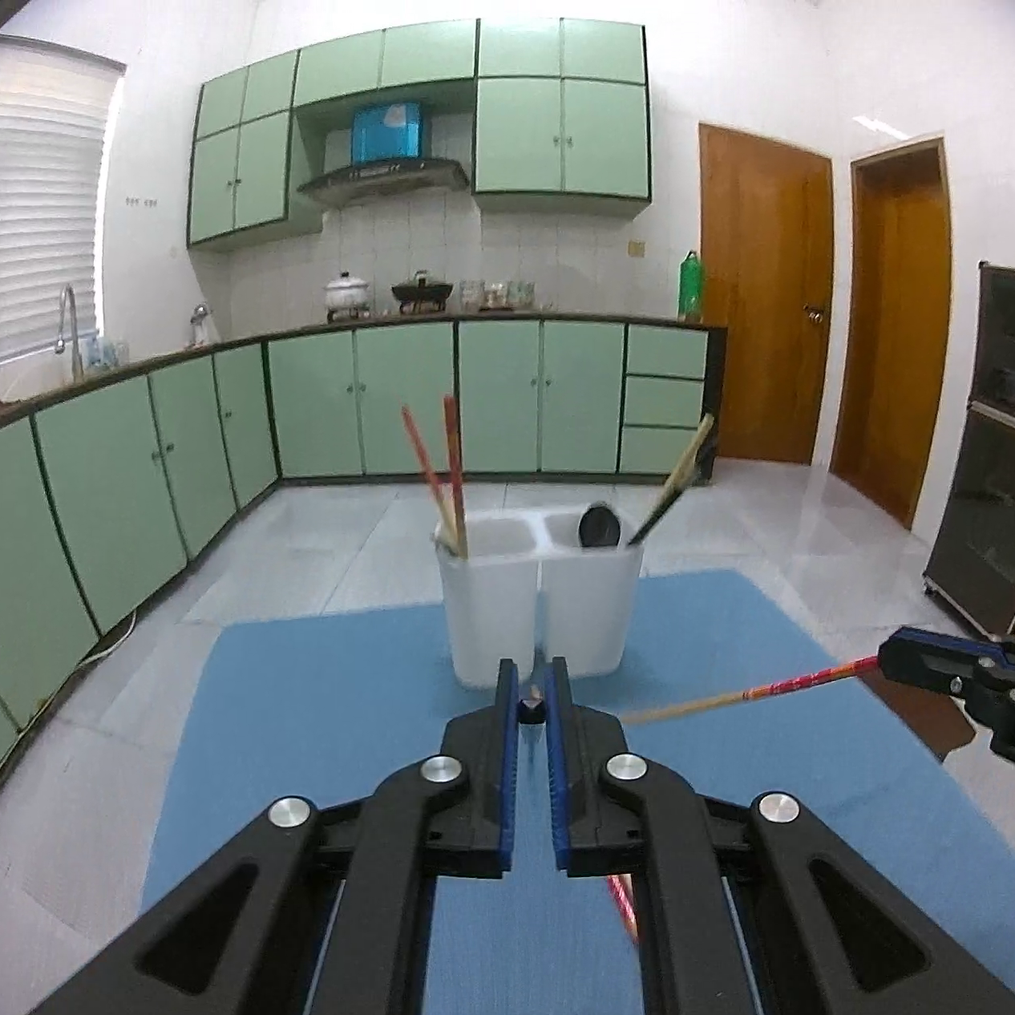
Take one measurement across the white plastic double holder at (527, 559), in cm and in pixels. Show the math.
True size ≈ 13.7 cm
Edge pixels: (444, 603), (636, 582)
Size in the image = √((636 − 444)² + (603 − 582)²) = 193 px
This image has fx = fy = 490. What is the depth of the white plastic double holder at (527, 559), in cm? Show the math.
Depth = focal length × true size ÷ size in the image = 490 × 13.7 ÷ 193 = 34.8 cm
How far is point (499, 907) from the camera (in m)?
0.215
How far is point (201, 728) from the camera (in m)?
0.308
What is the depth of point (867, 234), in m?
1.863
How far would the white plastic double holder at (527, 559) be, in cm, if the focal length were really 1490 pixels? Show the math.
Depth = focal length × true size ÷ size in the image = 1490 × 13.7 ÷ 193 = 105.8 cm
